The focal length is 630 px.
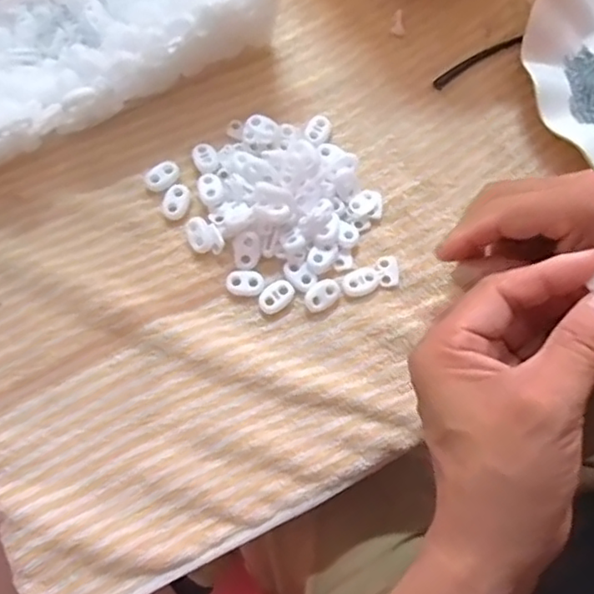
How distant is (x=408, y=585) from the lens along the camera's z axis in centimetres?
24.9

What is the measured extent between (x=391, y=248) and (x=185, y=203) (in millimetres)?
129

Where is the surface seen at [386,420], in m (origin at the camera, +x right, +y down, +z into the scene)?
(0.050, 0.069, 0.351)

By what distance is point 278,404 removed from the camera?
1.160ft

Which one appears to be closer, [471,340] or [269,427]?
[471,340]

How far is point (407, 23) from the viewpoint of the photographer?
1.387ft

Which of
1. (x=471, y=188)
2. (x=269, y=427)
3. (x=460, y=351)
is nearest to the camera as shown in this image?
(x=460, y=351)

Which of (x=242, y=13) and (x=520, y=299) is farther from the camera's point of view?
(x=242, y=13)

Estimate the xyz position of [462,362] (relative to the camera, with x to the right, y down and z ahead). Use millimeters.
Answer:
(68, 27, 257)

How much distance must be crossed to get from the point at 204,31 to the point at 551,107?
215 millimetres

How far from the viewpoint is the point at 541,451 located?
228mm

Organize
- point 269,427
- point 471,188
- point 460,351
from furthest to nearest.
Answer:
point 471,188 → point 269,427 → point 460,351

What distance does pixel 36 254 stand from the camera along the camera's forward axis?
37.5 cm

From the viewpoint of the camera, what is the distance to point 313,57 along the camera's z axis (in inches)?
16.55

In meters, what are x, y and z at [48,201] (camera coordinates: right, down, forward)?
(-0.152, -0.059, 0.386)

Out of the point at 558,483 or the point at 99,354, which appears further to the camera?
the point at 99,354

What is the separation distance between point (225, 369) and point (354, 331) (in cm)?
7.8

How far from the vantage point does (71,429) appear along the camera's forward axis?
1.150ft

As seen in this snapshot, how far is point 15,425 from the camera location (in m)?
0.352

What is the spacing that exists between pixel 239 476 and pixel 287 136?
206mm

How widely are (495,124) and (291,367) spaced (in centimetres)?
20.5

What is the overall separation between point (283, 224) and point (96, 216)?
11.6 cm

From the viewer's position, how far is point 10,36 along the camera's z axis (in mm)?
399
